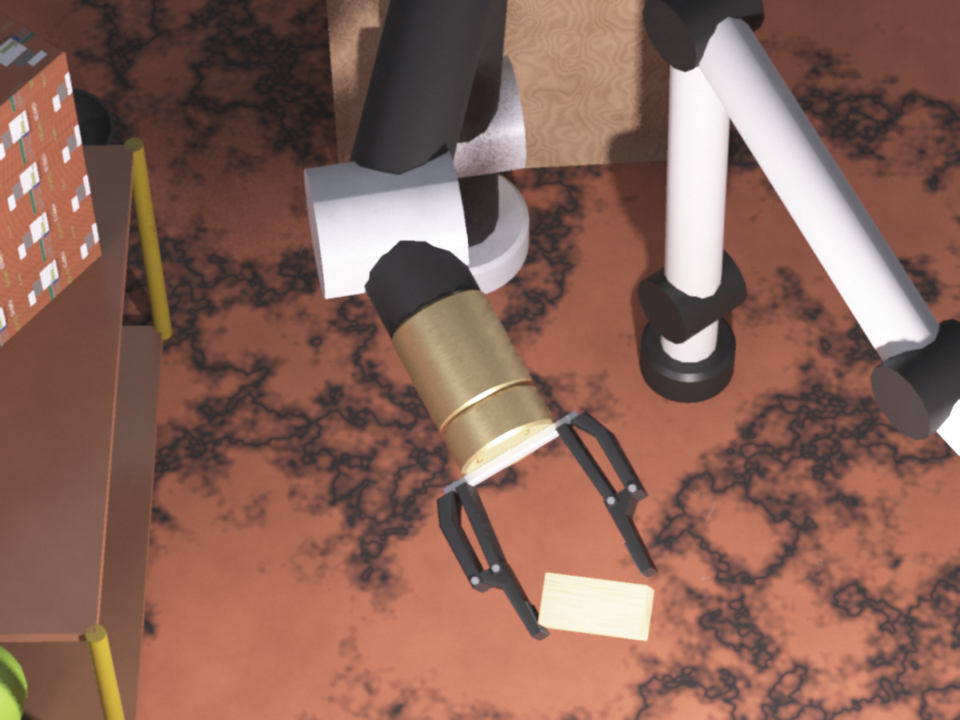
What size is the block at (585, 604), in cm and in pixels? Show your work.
Real span ≈ 6.6 cm
Opposite edges: (542, 599), (650, 613)
Span in the image = √((650 - 542)² + (613 - 599)²) = 109 px
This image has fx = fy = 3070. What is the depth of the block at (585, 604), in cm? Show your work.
Depth = focal length × real span / span in the image = 3070 × 6.6 / 109 = 185.9 cm
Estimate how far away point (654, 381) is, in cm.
225.6
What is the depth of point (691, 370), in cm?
223.9
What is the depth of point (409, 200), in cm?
190.5
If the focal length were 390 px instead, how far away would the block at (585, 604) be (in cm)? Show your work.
Depth = focal length × real span / span in the image = 390 × 6.6 / 109 = 23.6 cm
